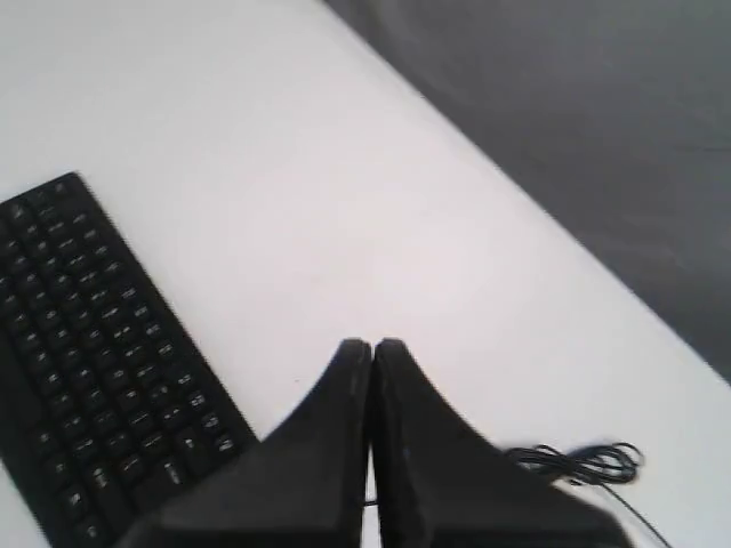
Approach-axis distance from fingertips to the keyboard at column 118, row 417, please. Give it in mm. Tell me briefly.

Approx. 230 mm.

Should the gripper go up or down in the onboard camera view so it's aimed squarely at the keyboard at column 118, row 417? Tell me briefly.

It's down.

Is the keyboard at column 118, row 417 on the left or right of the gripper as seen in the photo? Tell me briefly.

I'd say left.

